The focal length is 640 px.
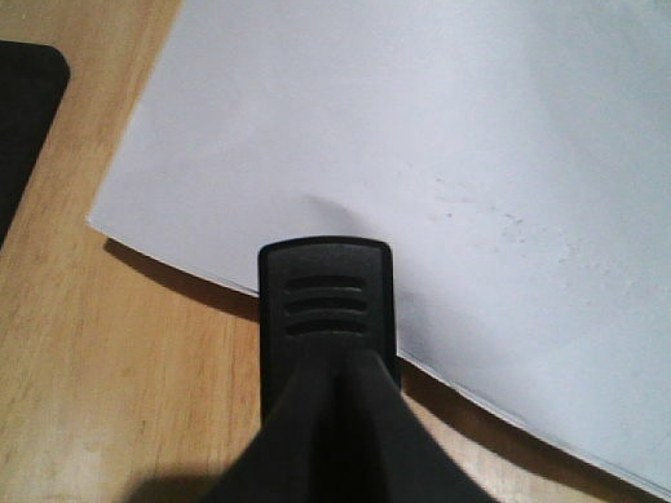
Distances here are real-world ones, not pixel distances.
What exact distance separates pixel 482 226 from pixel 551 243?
25 mm

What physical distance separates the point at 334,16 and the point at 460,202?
108 mm

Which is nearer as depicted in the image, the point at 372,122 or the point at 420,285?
the point at 420,285

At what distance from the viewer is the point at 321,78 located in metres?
0.270

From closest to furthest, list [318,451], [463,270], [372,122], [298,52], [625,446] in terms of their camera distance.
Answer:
[318,451] → [625,446] → [463,270] → [372,122] → [298,52]

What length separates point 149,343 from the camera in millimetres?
234

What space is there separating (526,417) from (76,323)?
164mm

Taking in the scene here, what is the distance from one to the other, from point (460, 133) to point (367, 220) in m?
0.054

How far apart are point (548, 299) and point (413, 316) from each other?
48mm

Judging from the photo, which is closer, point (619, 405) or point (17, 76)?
point (619, 405)

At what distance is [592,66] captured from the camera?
26.9cm

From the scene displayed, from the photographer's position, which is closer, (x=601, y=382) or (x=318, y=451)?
(x=318, y=451)

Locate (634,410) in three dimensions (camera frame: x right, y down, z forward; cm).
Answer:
(9.8, 5.2, 21.3)

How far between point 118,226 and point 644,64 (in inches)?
8.87

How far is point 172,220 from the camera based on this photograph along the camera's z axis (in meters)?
0.246

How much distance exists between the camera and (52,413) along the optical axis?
228 millimetres

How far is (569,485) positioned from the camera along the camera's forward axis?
0.676 ft

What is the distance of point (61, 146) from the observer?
276mm

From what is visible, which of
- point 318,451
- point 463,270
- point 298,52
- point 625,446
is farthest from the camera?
point 298,52

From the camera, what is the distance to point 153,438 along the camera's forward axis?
0.727ft

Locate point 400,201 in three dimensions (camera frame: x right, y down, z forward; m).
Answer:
(0.025, -0.019, 0.243)

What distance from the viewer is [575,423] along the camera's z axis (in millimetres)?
212

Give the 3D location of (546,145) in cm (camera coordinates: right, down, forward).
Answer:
(8.4, -4.2, 25.4)
